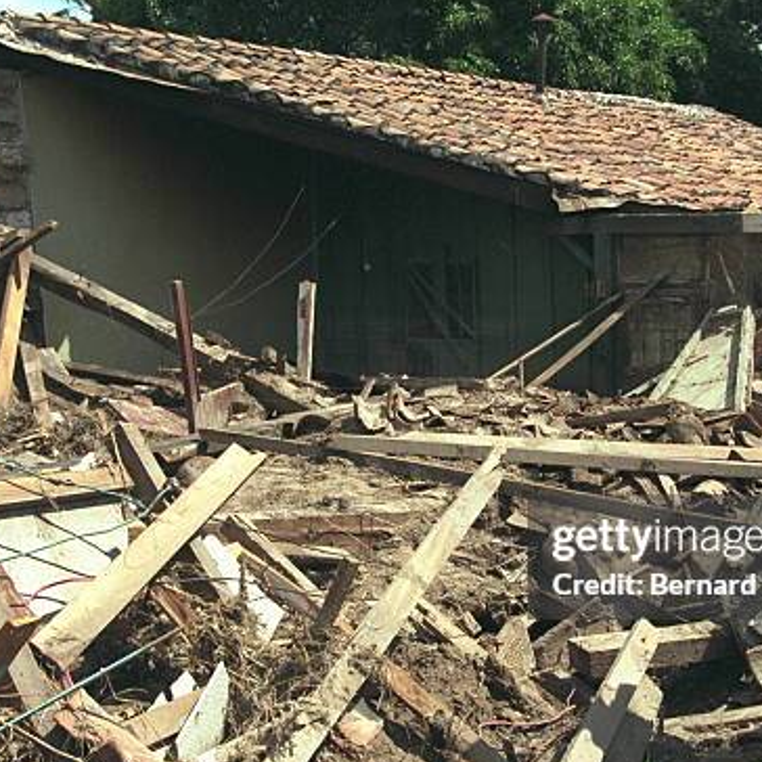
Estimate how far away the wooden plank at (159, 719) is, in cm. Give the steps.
Endpoints: (129, 729), (200, 693)
Actual span ~ 25.6 cm
Apparent span = sqrt((200 - 129)**2 + (729 - 693)**2) = 80 px
Focal length ~ 1160 px
Depth = focal length * actual span / apparent span = 1160 * 25.6 / 80 = 371.2 cm
